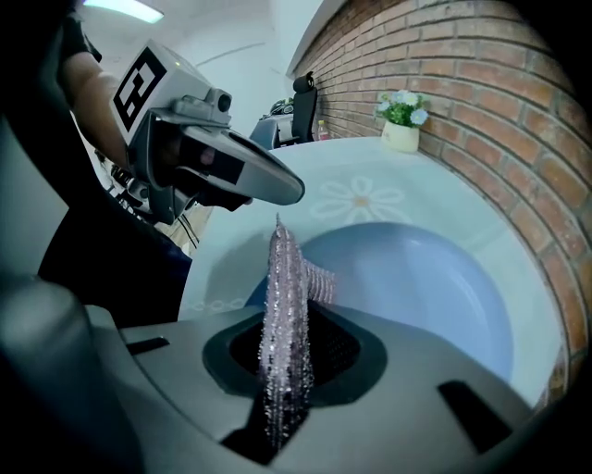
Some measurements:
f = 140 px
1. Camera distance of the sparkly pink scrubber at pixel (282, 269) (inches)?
around 3.3 inches
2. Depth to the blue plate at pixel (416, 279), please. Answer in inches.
around 4.5 inches
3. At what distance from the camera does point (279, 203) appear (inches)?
around 4.5 inches
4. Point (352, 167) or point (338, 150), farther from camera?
point (338, 150)
